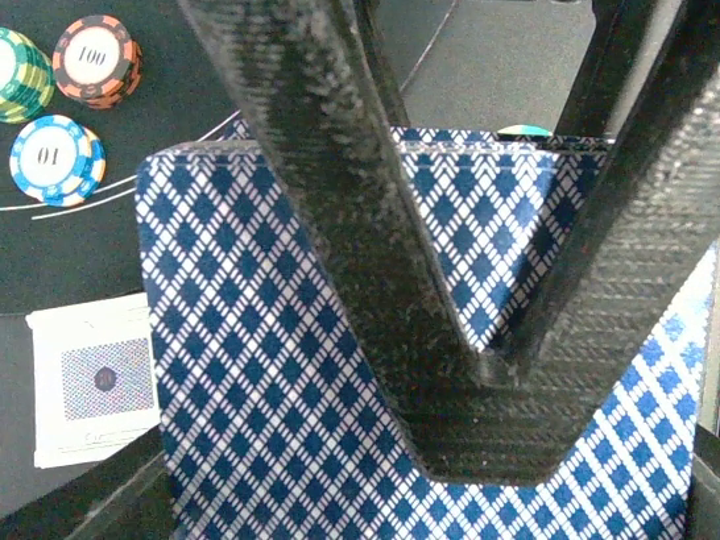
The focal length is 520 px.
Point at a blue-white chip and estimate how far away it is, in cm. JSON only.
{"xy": [50, 152], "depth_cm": 23.8}
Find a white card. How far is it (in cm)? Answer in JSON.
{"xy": [95, 381], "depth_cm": 21.1}
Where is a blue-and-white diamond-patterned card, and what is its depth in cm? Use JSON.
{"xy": [285, 448], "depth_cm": 6.0}
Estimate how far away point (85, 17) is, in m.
0.253
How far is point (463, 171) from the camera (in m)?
0.054
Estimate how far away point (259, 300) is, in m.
0.057
